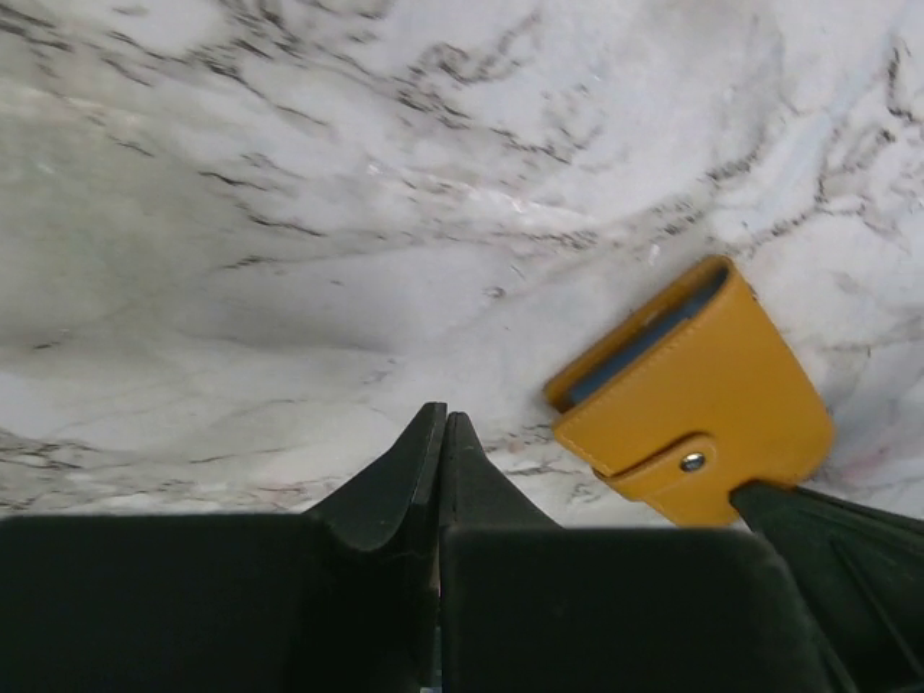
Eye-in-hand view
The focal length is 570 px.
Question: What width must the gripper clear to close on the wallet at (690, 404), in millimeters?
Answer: 77 millimeters

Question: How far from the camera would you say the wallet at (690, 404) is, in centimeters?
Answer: 18.9 centimeters

